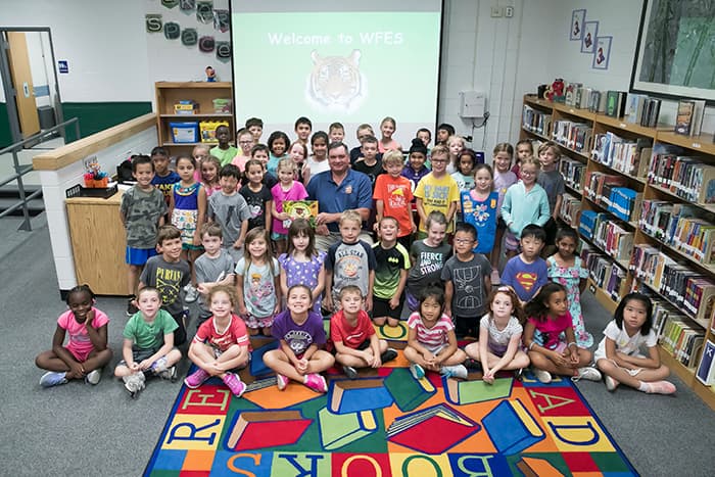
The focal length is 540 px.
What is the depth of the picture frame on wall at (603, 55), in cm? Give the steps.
Edges: (604, 35), (599, 70)
Actual span: about 36.4 cm
Apparent span = sqrt((604 - 599)^2 + (70 - 35)^2) = 35 px
Depth = focal length * actual span / apparent span = 540 * 36.4 / 35 = 561.6 cm
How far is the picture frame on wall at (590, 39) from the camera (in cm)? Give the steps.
Edges: (592, 20), (586, 53)
Actual span: about 37.2 cm
Apparent span = sqrt((592 - 586)^2 + (53 - 20)^2) = 34 px
Depth = focal length * actual span / apparent span = 540 * 37.2 / 34 = 590.8 cm
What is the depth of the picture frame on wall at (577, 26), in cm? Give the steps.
Edges: (579, 8), (576, 40)
Actual span: about 37.9 cm
Apparent span = sqrt((579 - 576)^2 + (40 - 8)^2) = 32 px
Depth = focal length * actual span / apparent span = 540 * 37.9 / 32 = 639.6 cm
